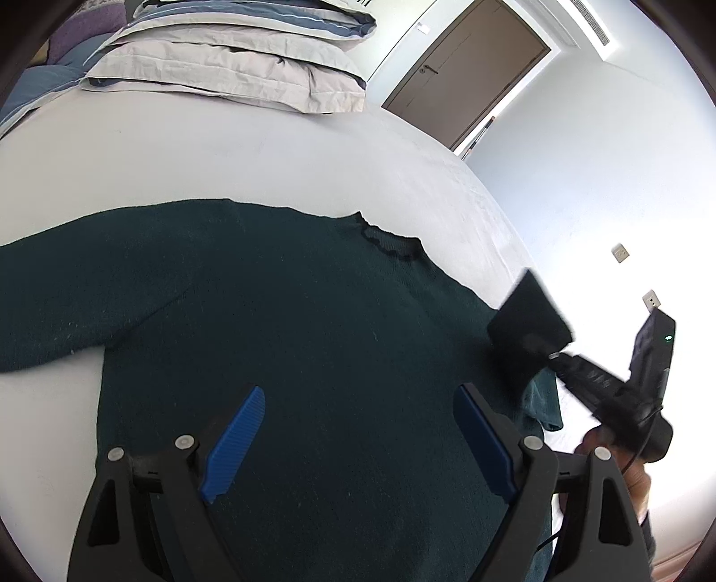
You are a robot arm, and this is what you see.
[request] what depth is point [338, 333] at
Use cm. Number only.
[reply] 22.3
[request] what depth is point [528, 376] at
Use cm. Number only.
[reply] 28.3
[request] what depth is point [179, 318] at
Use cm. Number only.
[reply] 15.5
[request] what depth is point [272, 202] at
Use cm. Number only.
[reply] 28.1
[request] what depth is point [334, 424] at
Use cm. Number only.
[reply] 17.9
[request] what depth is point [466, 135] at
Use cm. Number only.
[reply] 226.2
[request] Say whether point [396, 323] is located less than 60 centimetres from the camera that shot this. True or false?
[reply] true
